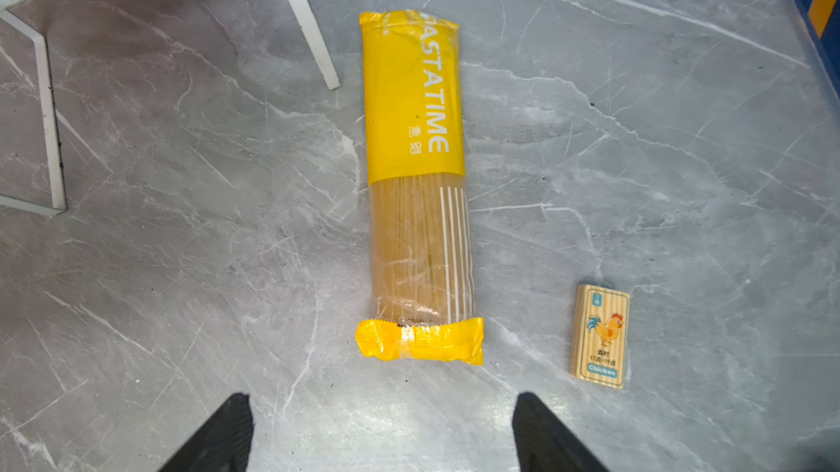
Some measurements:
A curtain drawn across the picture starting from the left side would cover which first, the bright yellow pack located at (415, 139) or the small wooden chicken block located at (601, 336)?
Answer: The bright yellow pack
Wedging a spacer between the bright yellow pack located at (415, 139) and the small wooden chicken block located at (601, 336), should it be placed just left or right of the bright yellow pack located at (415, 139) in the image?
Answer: Right
